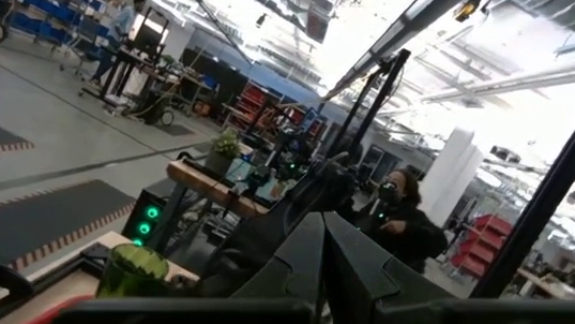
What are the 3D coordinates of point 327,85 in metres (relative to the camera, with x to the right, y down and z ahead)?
(0.621, -1.198, 5.446)

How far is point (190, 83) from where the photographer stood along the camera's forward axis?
19.109 ft

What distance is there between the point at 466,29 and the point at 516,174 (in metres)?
2.496

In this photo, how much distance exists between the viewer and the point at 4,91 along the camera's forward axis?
397.6 cm

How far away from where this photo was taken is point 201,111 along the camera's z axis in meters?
5.857

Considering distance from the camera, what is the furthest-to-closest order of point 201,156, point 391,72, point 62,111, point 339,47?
point 339,47 > point 62,111 > point 201,156 > point 391,72

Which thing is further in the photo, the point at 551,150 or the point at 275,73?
the point at 275,73

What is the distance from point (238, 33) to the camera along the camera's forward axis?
560.4 centimetres

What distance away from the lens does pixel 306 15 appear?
5239 millimetres

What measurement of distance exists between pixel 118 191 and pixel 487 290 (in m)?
3.084

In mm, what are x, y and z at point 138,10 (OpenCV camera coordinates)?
(-2331, -2375, 5481)

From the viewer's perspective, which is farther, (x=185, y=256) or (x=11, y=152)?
(x=11, y=152)

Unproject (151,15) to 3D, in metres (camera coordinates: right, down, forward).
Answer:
(-2.156, -2.320, 5.550)

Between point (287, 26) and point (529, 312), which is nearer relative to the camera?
point (529, 312)

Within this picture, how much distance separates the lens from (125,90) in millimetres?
5573

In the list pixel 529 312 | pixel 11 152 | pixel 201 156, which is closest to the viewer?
pixel 529 312

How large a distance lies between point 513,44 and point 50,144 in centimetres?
475.4

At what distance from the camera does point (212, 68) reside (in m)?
5.774

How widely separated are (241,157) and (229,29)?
4.075 meters

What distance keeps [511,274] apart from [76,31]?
6.571 meters

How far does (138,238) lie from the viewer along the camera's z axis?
2.164 meters

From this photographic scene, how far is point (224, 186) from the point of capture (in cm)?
181.7

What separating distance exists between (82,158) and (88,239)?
1426 mm
